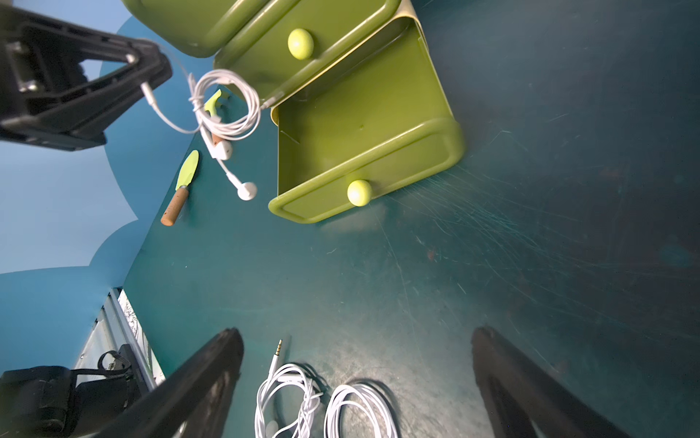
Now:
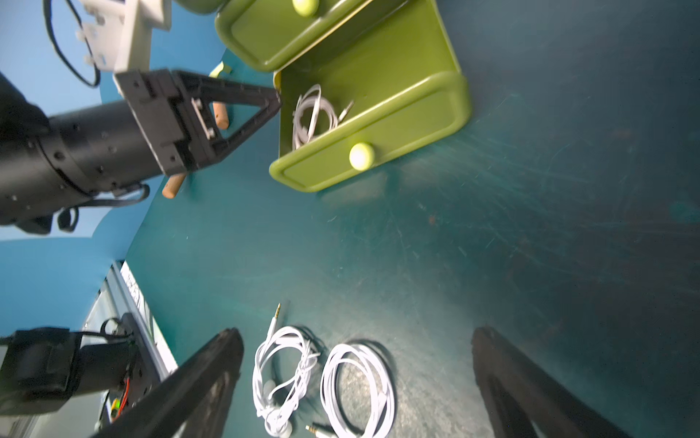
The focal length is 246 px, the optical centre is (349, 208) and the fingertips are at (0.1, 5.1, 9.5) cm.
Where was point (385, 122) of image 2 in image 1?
[381, 161]
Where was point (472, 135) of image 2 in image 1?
[467, 170]
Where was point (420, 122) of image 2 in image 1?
[416, 160]
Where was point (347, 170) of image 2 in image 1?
[346, 203]
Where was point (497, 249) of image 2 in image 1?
[495, 287]
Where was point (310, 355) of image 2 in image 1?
[312, 395]
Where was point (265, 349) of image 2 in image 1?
[268, 387]
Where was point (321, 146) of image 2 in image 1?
[319, 185]
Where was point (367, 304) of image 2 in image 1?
[369, 341]
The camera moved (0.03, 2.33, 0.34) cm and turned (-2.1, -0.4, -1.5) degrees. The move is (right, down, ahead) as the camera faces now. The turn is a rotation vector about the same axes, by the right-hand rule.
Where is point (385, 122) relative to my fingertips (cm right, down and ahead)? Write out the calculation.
Same point in image 1: (381, 161)
Lens distortion: small
With the camera's turn undone = (381, 161) rotated by (2.1, 0.4, 1.5) degrees = (384, 152)
Shift in y = 152 - 122 = 30 px
Pixels from centre = 152 - 208 = -56 px
Depth = (focal length * move down - pixels from centre * move ahead) / shift = (246 * 2.33 - (-56) * 0.34) / 30 = (573.18 - (-19.04)) / 30 = 592.22 / 30 = 19.7 cm
Right of the camera ≈ 2.9 cm
Down from the camera ≈ -6.4 cm
From the fingertips = (right, down, depth) - fingertips = (2.9, -6.4, 19.7) - (0.1, 5.1, 9.5) = (2.8, -11.5, 10.2) cm
Is that point where the fingertips would close? no
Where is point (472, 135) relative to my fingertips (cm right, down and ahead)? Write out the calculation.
Same point in image 1: (467, 170)
Lens distortion: small, but non-square pixels can throw off triangulation
Depth by eye ≈ 22.2 cm
Right of the camera ≈ 11.2 cm
Down from the camera ≈ -6.1 cm
From the fingertips = (right, down, depth) - fingertips = (11.2, -6.1, 22.2) - (0.1, 5.1, 9.5) = (11.1, -11.2, 12.7) cm
Is that point where the fingertips would close? no
